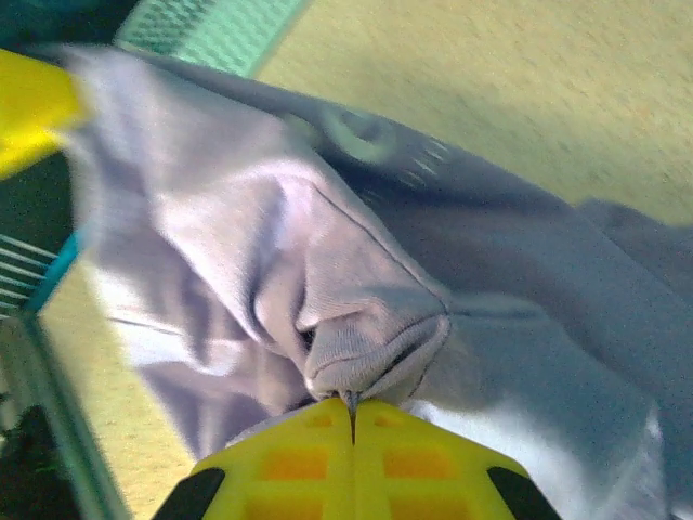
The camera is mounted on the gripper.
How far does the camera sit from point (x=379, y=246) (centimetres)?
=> Maybe 10.7 centimetres.
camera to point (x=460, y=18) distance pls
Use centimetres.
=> Its depth is about 35.8 centimetres.
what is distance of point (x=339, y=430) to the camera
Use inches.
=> Depth: 3.0 inches.
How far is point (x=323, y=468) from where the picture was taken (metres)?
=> I'd say 0.068 metres.
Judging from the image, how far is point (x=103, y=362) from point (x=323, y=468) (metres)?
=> My estimate is 0.454 metres.
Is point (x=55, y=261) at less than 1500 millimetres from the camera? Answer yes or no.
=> yes
